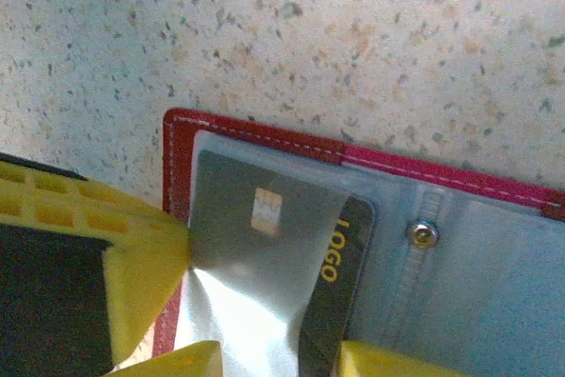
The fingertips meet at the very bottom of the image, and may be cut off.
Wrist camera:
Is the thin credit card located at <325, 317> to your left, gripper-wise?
Nope

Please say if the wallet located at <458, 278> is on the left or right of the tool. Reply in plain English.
Relative to the gripper, the wallet located at <458, 278> is on the right.

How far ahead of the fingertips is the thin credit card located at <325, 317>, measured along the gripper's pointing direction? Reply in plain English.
Moving straight along its axis, the tool tip reaches the level of the thin credit card located at <325, 317> after 0.011 m.

